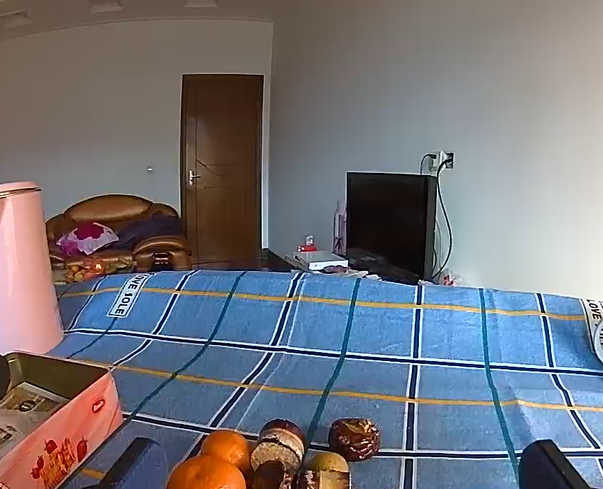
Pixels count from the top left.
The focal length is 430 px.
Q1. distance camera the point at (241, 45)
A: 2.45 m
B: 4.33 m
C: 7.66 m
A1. B

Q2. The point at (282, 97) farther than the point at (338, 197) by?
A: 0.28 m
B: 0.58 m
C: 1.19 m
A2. C

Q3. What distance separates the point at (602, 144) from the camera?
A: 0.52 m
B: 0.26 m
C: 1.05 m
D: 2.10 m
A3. C

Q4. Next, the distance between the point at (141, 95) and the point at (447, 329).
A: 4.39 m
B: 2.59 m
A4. A

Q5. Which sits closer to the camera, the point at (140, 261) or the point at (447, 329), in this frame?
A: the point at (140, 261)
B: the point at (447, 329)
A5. B

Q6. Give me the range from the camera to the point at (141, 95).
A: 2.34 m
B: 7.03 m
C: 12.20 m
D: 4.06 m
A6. D

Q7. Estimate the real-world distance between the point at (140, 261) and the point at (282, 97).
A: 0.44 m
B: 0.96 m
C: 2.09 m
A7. C

